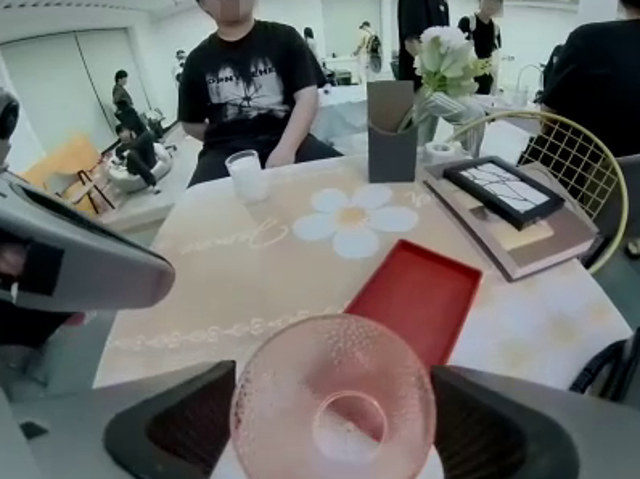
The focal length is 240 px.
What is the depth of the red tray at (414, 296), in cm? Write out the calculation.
Real size ≈ 10.6 cm
Opposite edges: (378, 268), (462, 324)
Size in pixels = √((462 - 378)² + (324 - 268)²) = 101 px
Depth = focal length × real size / size in pixels = 240 × 10.6 / 101 = 25.2 cm
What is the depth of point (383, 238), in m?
0.312
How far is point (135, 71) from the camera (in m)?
3.291
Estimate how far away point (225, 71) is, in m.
0.654
